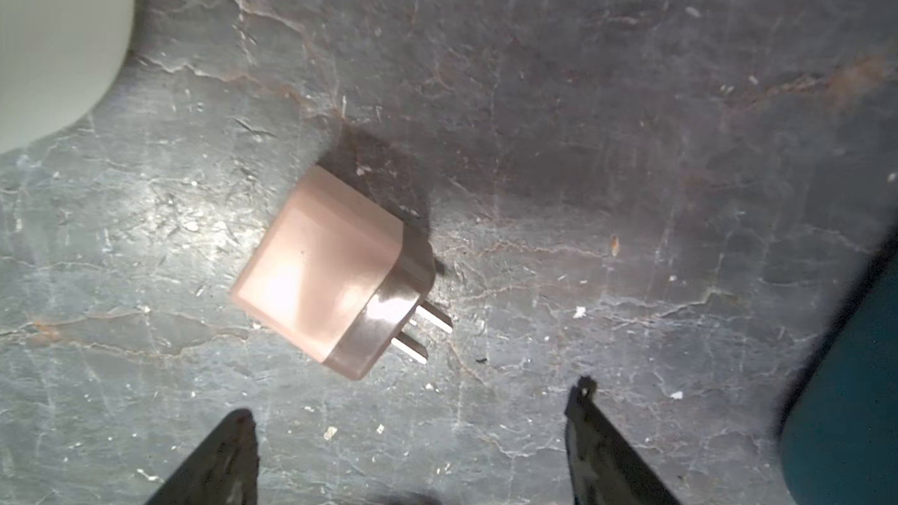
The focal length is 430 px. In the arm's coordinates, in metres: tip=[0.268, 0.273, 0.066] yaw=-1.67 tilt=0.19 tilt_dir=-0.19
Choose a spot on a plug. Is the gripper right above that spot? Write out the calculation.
Plug: at (335, 280)
Where the gripper would land: (405, 313)
Error right in the image: about -0.019 m
Error up in the image: about 0.024 m
Image right, in the arm's axes = (cos(yaw), sin(yaw)) = (cos(-1.67), sin(-1.67)) = (-0.099, -0.995)
Image up, in the arm's axes = (-sin(yaw), cos(yaw)) = (0.995, -0.099)
Move = error right * image right + error up * image up = -0.019 * (-0.099, -0.995) + 0.024 * (0.995, -0.099) = (0.026, 0.017) m
New position = tip + move = (0.268, 0.273) + (0.026, 0.017) = (0.294, 0.290) m
Length of the move = sqrt(0.026^2 + 0.017^2) = 0.031 m
Lined up (within 0.02 m)? 0.031 >= 0.02, so no
